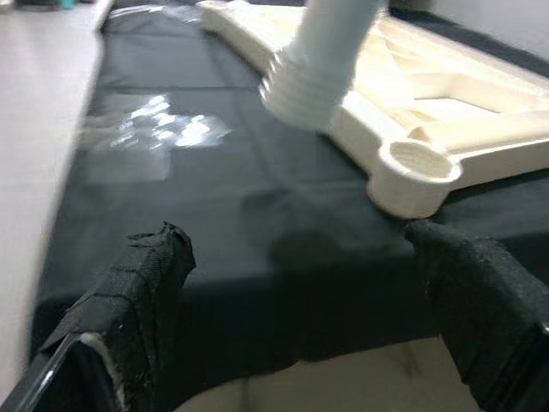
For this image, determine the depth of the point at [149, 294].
About 7.2 cm.
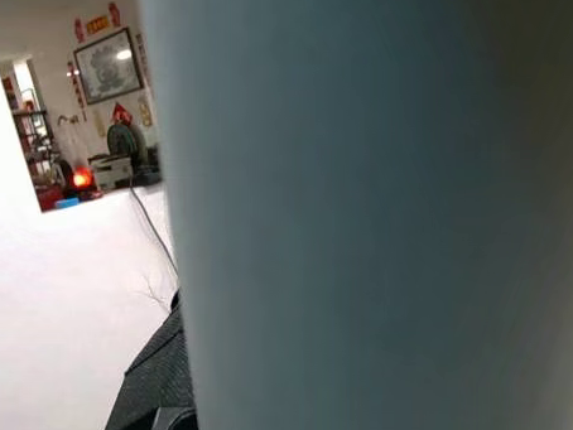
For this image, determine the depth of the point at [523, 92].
About 3.9 cm.
